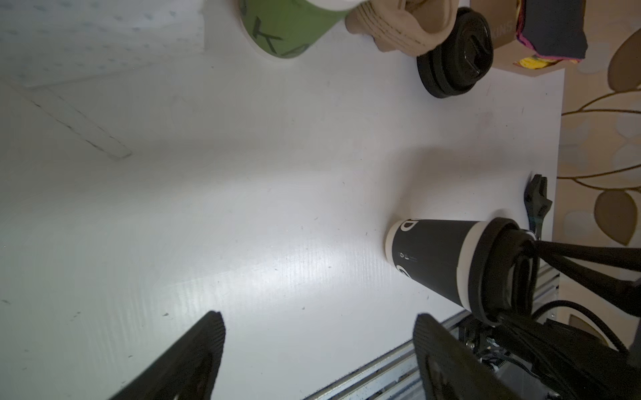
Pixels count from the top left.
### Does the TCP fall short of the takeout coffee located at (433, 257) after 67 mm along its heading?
Yes

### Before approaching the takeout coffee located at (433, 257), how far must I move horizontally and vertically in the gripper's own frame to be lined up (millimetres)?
112 mm right, 56 mm down

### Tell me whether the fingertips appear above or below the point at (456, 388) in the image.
Above

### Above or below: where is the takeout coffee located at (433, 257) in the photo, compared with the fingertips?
Above

